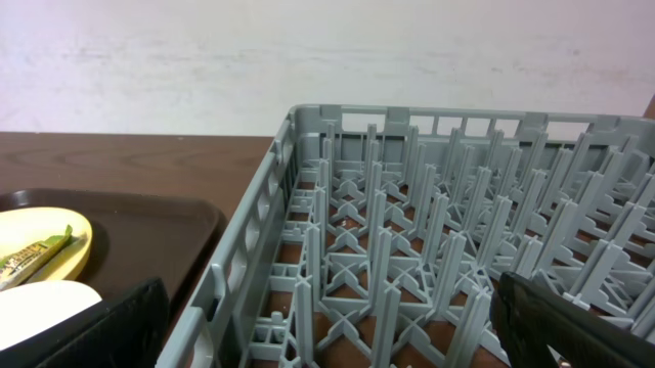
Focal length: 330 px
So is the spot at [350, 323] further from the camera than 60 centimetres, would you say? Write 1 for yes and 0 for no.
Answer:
0
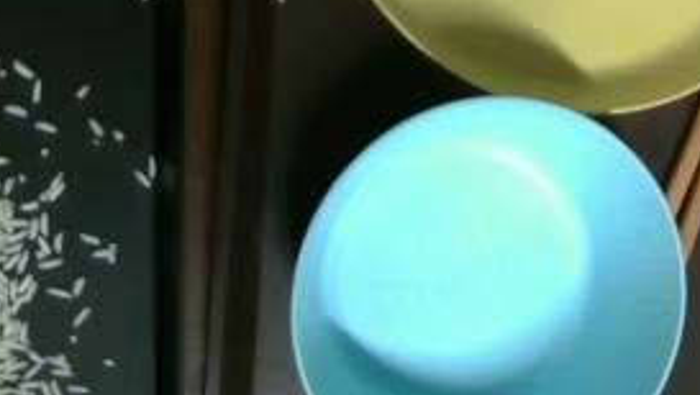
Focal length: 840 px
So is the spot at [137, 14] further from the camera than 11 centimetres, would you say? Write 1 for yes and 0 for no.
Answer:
1
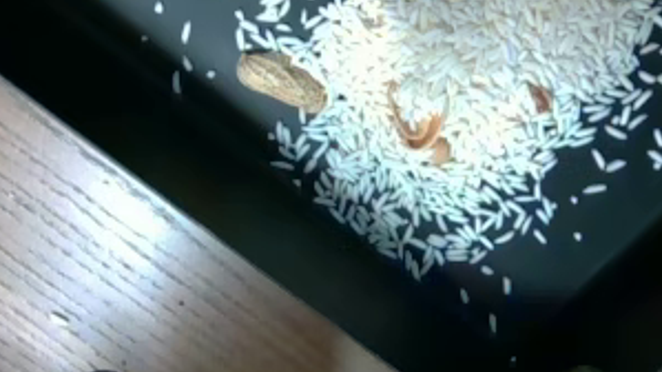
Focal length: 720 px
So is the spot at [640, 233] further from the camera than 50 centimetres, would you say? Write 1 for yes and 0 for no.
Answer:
0
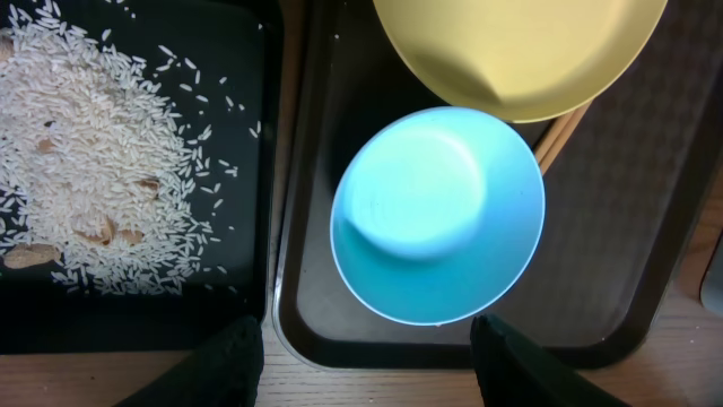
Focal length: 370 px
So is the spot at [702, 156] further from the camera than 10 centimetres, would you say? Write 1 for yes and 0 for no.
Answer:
1
